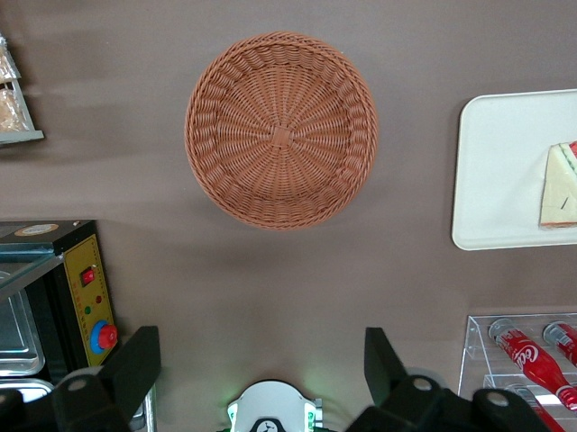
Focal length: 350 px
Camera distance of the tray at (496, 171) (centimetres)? About 59.3 centimetres.
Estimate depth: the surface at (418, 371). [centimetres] Depth: 72.0 centimetres.
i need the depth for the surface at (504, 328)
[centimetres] Somewhere near 67.1 centimetres.
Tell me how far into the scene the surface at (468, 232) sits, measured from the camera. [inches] About 24.6 inches.
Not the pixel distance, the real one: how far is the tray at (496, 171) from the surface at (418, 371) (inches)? Around 16.7 inches, point to point.
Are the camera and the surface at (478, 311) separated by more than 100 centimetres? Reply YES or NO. NO
